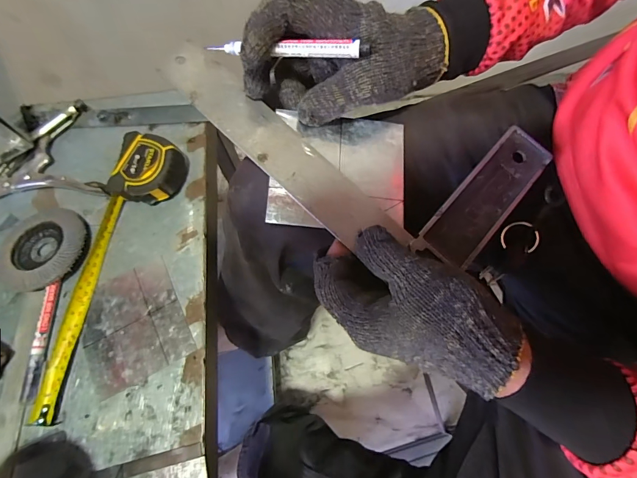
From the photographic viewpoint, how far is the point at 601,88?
0.922 feet

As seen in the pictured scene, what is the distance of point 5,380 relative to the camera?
331 millimetres

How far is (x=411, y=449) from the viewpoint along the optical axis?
0.775 metres

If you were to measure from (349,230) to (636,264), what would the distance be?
0.738 ft

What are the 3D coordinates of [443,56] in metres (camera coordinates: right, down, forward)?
(0.101, -0.148, 0.282)

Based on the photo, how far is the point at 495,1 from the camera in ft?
0.901

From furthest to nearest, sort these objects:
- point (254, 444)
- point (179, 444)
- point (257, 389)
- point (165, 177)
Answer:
point (257, 389)
point (254, 444)
point (165, 177)
point (179, 444)

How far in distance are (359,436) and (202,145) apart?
2.322 ft

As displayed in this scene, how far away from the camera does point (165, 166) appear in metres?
0.370

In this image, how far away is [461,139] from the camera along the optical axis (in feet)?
1.042

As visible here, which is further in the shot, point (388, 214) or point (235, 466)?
point (235, 466)

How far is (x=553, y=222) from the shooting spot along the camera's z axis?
32.4 centimetres

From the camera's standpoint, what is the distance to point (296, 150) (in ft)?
0.929

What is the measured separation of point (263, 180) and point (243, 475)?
510mm

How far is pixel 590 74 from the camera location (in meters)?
0.321

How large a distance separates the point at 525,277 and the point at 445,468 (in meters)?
0.195

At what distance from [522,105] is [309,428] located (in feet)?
1.778

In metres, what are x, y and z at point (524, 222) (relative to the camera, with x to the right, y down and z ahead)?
(0.195, -0.015, 0.330)

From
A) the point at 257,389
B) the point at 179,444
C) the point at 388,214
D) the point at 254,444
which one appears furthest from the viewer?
the point at 257,389

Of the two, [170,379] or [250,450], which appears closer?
[170,379]

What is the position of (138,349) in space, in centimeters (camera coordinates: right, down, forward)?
(-17.6, 10.8, 34.2)

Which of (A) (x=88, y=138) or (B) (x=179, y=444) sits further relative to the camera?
(A) (x=88, y=138)

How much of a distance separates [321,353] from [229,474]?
338mm
